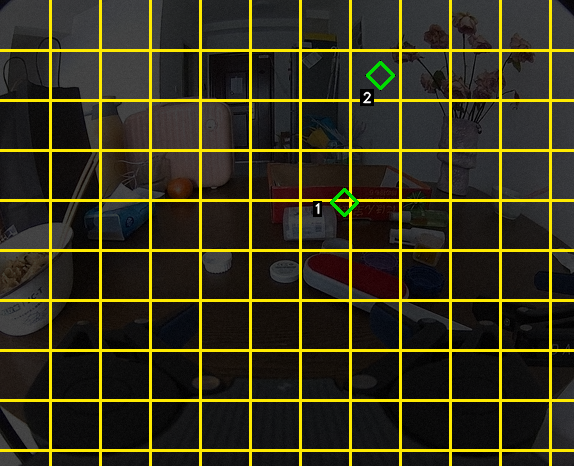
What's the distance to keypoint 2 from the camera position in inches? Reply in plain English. Maybe 64.5in.
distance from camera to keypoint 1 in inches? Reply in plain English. 18.8in.
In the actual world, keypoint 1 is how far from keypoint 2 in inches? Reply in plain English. They're about 68.4in apart.
